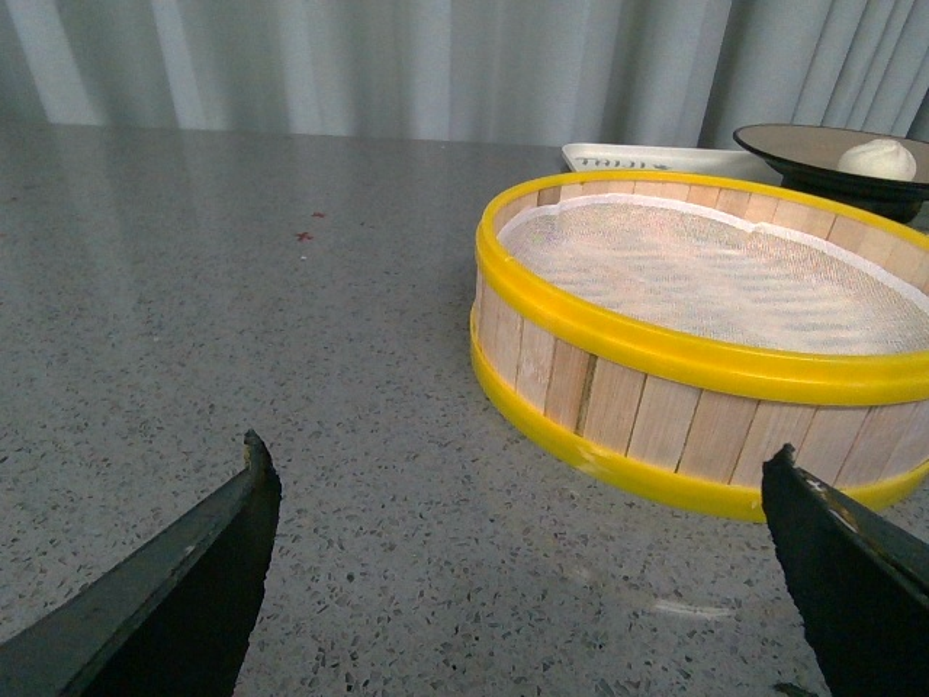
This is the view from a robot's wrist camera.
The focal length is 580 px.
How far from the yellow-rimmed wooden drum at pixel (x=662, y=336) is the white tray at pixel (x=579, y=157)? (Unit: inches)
20.4 inches
